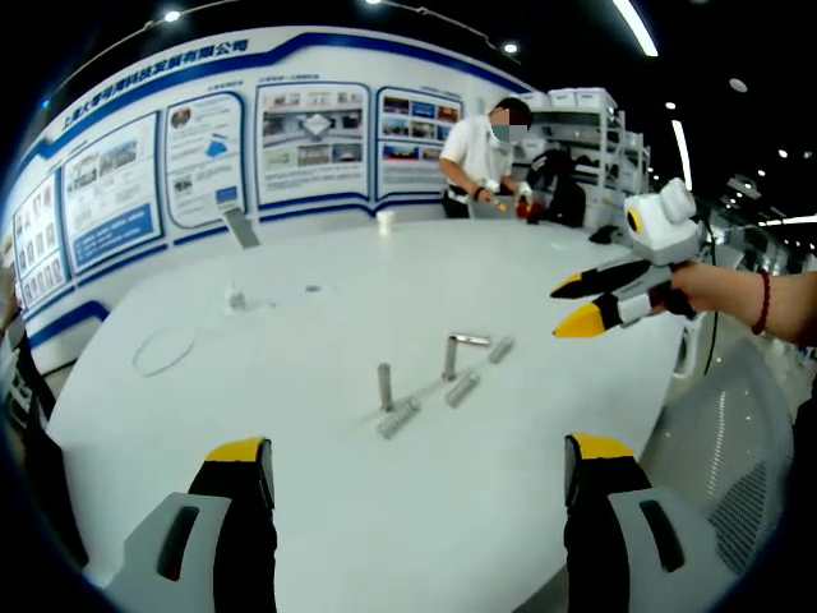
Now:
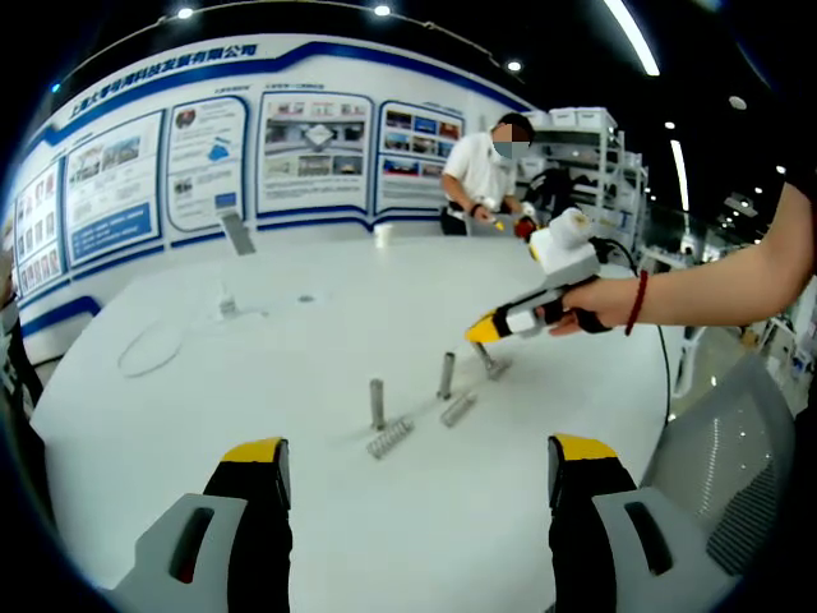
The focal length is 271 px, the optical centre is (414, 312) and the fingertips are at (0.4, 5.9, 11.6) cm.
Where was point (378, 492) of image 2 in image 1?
[387, 470]
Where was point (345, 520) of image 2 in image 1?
[355, 498]
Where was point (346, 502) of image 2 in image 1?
[356, 481]
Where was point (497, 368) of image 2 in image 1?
[499, 350]
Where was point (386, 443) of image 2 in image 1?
[395, 423]
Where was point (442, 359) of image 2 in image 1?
[445, 342]
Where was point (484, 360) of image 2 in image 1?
[486, 342]
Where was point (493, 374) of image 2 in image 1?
[496, 356]
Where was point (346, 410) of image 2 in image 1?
[355, 394]
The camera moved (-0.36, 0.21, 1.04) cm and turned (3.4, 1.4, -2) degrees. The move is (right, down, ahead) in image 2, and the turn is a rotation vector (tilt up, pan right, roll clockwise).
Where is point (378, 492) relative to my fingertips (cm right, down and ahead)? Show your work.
Same point in image 1: (387, 470)
Lens distortion: too large to triangulate
Depth ~ 18.6 cm
Right of the camera ~ -3.0 cm
Down from the camera ~ 14.7 cm
Offset = (right, down, depth) - fingertips = (-3.0, 14.7, 18.6) - (0.4, 5.9, 11.6) = (-3.4, 8.8, 7.0) cm
Between the fingers? no
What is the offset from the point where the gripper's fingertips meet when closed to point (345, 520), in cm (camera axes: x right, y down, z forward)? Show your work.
Same point in image 1: (355, 498)
Lens distortion: too large to triangulate
Depth ~ 15.8 cm
Right of the camera ~ -5.3 cm
Down from the camera ~ 15.9 cm
Offset = (right, down, depth) - fingertips = (-5.3, 15.9, 15.8) - (0.4, 5.9, 11.6) = (-5.7, 10.0, 4.2) cm
Between the fingers? no
